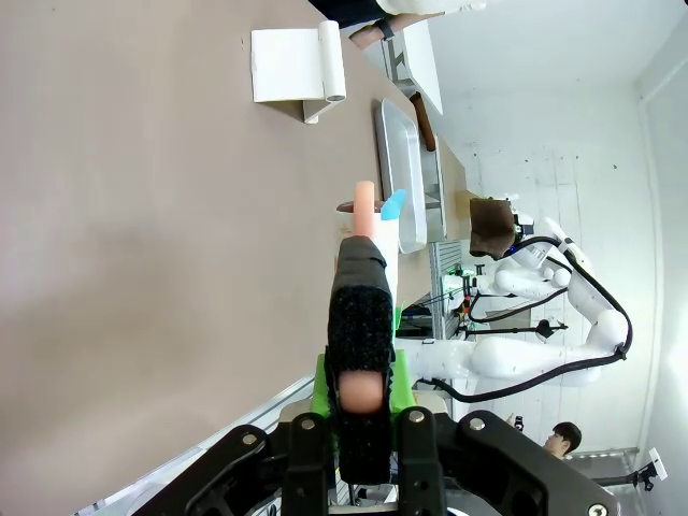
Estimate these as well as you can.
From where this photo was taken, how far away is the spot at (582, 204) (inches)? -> 139.9 inches, roughly.
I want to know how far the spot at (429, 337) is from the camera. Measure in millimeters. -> Roughly 2323 millimeters.
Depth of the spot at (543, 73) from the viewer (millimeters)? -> About 3295 millimeters from the camera.
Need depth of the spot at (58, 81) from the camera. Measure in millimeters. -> 200 millimeters, roughly.
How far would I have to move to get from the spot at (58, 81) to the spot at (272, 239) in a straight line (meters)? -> Around 0.300 meters, point to point.
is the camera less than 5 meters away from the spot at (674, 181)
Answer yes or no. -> yes
